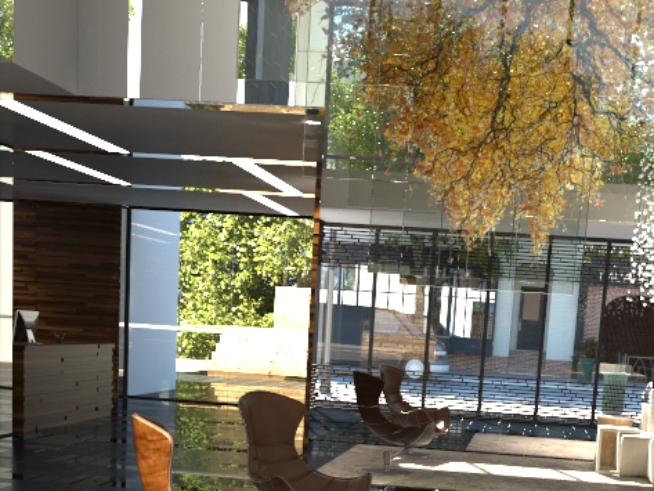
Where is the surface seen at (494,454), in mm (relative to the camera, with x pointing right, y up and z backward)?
(1204, -1469, -8510)

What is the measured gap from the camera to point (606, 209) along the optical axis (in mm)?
8507

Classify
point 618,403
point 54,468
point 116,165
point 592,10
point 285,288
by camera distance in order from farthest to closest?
point 285,288, point 116,165, point 54,468, point 618,403, point 592,10

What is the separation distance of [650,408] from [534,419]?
822mm

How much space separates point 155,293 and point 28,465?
8.61 m

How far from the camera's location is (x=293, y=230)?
716 inches

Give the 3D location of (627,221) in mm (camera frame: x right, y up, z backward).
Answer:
(2076, 160, -8475)

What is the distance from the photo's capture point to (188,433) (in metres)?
13.4

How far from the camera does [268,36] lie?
8.04 metres

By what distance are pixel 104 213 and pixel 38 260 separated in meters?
1.24

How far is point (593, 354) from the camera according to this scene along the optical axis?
845 centimetres

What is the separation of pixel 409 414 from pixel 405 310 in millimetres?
739

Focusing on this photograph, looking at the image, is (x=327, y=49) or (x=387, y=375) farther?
(x=387, y=375)

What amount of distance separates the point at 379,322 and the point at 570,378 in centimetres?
142

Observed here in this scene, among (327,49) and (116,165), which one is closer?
(327,49)

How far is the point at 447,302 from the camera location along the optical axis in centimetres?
865

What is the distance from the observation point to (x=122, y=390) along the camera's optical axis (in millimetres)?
18345

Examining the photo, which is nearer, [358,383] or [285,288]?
[358,383]

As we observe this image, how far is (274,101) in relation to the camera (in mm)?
8957

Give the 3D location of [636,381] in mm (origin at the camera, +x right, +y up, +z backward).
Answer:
(2185, -924, -8382)

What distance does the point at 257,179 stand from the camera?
1367cm

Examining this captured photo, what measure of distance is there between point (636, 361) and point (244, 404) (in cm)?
316

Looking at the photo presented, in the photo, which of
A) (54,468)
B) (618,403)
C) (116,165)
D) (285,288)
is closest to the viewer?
(618,403)
